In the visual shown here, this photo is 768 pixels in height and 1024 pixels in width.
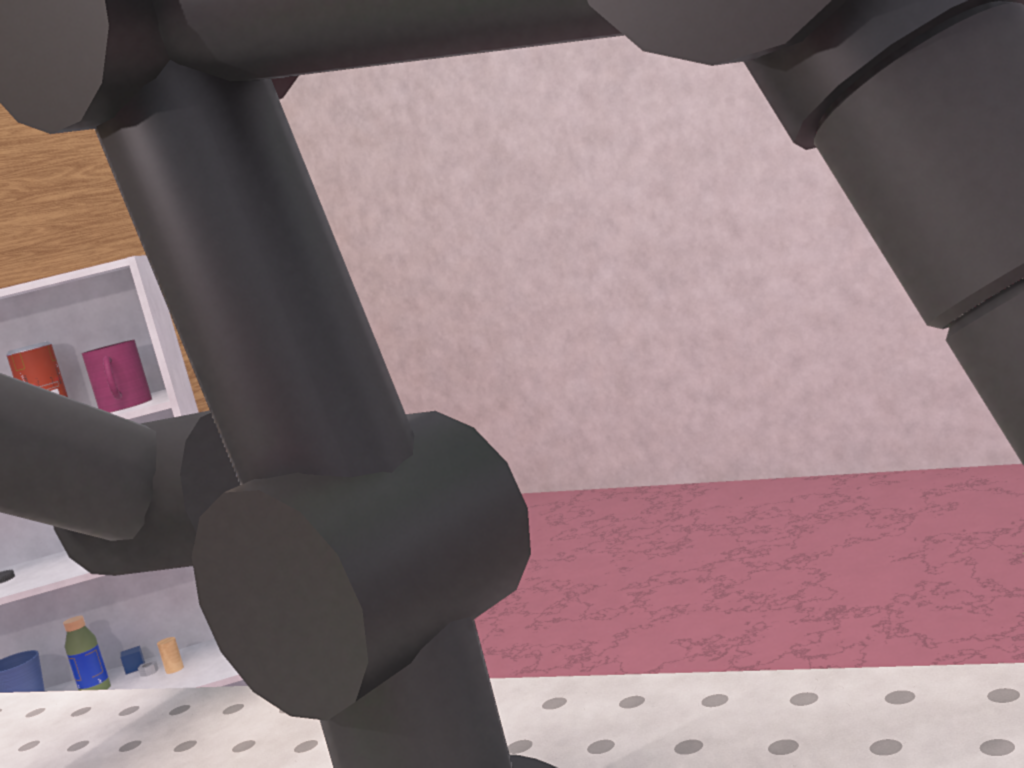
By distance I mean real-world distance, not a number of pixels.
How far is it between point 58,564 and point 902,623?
5.275 feet

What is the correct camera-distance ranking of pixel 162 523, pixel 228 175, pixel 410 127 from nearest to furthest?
pixel 228 175 < pixel 162 523 < pixel 410 127

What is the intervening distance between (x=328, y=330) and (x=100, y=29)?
0.467ft

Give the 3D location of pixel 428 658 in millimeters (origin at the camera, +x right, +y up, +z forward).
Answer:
(-35, -114, 487)

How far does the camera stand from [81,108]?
459 millimetres

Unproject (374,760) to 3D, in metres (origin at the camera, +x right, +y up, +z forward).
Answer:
(-0.058, -0.157, 0.491)

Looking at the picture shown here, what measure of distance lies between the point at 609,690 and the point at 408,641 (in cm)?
27.5

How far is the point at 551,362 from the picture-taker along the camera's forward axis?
3.928 meters

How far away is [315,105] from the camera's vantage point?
420.0cm

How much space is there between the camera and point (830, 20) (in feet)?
1.043

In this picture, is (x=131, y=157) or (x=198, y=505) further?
(x=198, y=505)

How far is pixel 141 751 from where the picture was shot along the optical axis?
79.6 centimetres

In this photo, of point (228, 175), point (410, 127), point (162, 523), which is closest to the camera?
point (228, 175)

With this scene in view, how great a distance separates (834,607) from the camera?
253.5 centimetres

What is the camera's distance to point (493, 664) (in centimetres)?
268.5

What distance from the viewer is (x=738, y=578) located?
283.9cm

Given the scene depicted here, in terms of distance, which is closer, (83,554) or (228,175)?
(228,175)

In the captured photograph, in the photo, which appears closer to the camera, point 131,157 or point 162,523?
point 131,157

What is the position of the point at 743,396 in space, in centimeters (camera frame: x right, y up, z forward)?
(70.4, -3.8, 356.7)

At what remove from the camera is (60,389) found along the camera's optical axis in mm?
1773

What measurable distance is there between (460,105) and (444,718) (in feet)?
11.577

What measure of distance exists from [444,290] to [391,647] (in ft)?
12.043

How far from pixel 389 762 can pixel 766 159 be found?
304.8 centimetres
